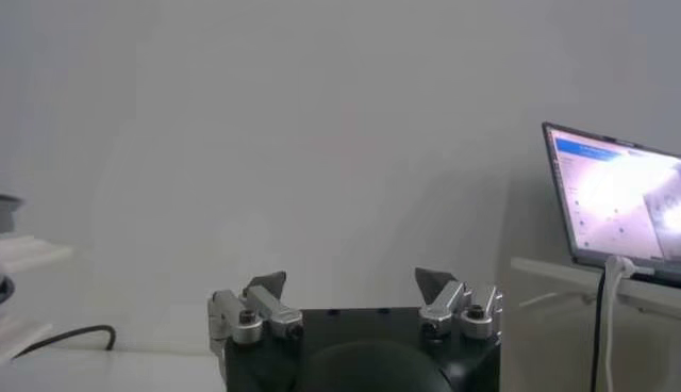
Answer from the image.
Depth to the point at (502,15), please. Answer in mm. Leave out the unit.
Answer:
686
Depth estimate for the laptop at pixel (617,202), please. Answer in mm. Leave out the unit.
Answer:
606
Check if the point at (33,282) is closer to camera than the point at (413,328). Yes or no?
Answer:
No
What's the z-distance of the point at (64,108) from the camera (mm)? Leave out the unit.
Answer:
498
